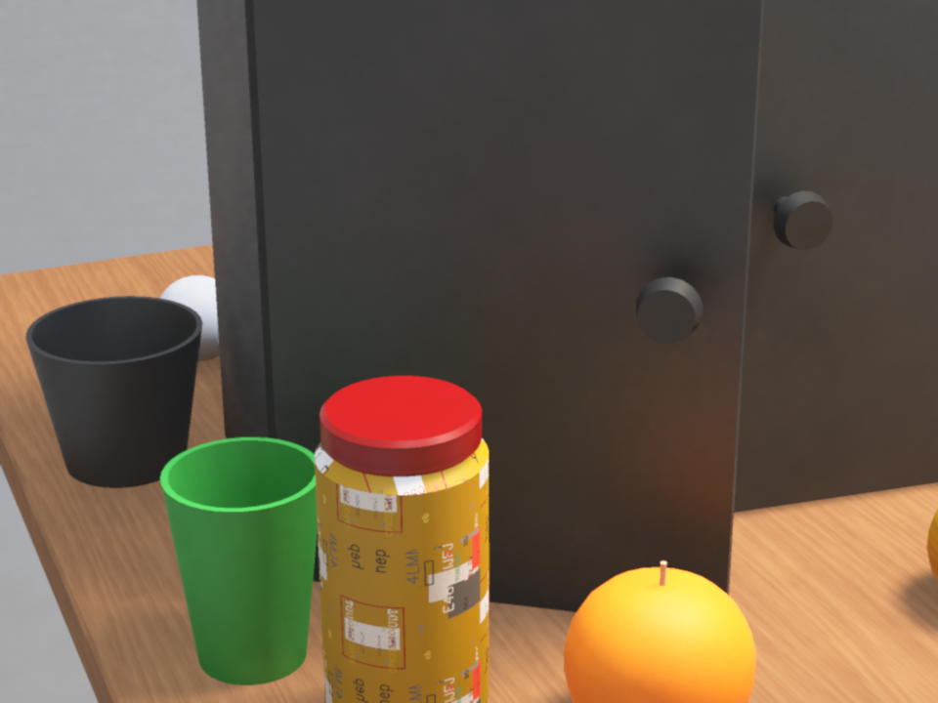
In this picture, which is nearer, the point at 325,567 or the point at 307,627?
the point at 325,567

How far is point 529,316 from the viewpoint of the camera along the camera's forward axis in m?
0.801

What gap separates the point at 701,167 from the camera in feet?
2.482

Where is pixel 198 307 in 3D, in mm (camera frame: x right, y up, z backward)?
(-159, 26, -1093)

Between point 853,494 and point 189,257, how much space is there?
1.742 ft

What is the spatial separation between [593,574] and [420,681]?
0.482 ft

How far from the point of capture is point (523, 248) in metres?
0.789

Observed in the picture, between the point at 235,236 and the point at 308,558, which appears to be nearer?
the point at 308,558

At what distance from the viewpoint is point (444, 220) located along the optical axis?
792 mm

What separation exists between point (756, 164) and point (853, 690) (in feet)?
0.805

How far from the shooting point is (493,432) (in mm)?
827

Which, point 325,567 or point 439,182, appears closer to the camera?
point 325,567

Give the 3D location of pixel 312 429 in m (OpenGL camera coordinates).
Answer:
(-0.072, -0.036, -0.848)

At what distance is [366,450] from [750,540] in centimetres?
30.0

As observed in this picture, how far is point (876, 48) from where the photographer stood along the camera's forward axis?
86.1cm

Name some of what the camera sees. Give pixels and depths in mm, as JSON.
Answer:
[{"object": "cup", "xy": [120, 399], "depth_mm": 943}]

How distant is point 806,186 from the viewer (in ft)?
2.884

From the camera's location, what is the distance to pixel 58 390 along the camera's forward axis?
3.112 ft
